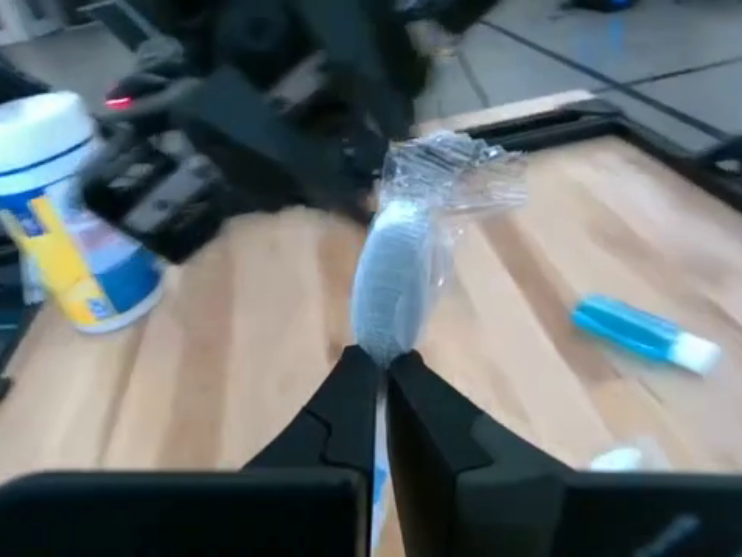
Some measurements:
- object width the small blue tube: 3 centimetres.
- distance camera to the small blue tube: 36 centimetres.
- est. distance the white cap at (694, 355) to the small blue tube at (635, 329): 4 centimetres.
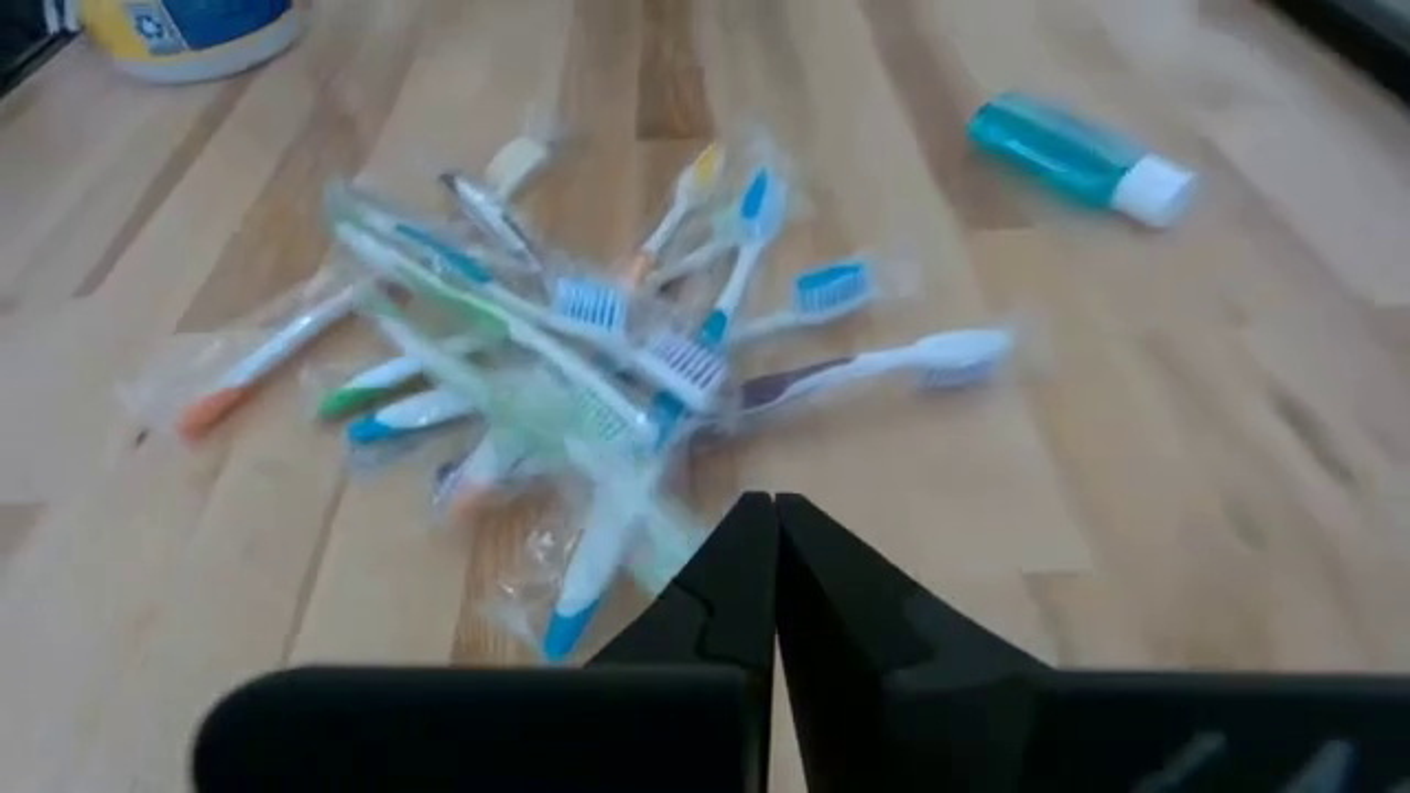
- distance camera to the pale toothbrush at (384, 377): 24 centimetres.
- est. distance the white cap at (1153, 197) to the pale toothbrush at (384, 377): 29 centimetres.
